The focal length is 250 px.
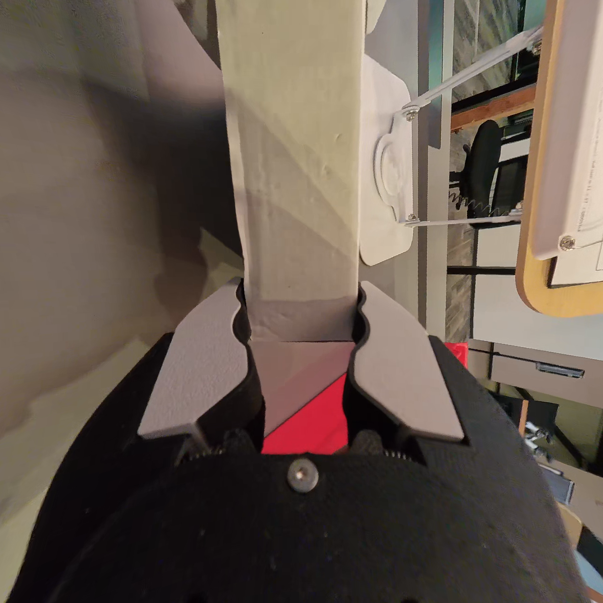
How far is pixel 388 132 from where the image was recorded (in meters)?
0.324

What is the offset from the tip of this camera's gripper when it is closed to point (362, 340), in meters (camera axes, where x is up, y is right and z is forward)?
(-0.024, 0.021, -0.054)

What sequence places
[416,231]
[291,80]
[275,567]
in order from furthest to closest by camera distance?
1. [416,231]
2. [291,80]
3. [275,567]

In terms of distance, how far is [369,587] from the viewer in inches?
1.46

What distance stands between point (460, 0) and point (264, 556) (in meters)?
4.110

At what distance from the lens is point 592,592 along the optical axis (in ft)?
5.818

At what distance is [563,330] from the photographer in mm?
3541

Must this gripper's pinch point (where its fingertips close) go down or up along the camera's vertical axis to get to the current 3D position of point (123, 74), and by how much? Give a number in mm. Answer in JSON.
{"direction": "up", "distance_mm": 106}

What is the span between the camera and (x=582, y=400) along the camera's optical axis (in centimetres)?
467.6

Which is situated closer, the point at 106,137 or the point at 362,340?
the point at 362,340

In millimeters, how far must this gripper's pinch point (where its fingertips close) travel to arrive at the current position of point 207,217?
82

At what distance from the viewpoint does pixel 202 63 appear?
6.15 inches

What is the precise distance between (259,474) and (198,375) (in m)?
0.035

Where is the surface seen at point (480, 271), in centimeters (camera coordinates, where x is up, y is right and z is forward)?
(20.6, 124.1, 175.2)

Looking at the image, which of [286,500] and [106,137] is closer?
[286,500]

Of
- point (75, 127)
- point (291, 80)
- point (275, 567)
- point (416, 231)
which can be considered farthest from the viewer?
point (416, 231)

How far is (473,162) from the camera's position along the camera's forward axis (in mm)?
1446

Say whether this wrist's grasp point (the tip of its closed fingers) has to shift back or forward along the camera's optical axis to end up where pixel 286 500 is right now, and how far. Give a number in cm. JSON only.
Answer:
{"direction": "back", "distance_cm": 9.8}

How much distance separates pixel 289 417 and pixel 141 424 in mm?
203

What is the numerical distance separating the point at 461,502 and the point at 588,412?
283.75 inches

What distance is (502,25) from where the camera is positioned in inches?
150.18

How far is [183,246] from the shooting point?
0.159 meters

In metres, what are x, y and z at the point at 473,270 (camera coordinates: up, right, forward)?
(0.217, 1.204, 1.775)

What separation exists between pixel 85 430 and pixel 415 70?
1.754 feet

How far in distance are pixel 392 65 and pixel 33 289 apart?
43.3 cm

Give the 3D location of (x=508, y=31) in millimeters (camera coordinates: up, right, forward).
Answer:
(4430, 3398, 4157)

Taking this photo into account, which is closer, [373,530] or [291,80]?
[373,530]
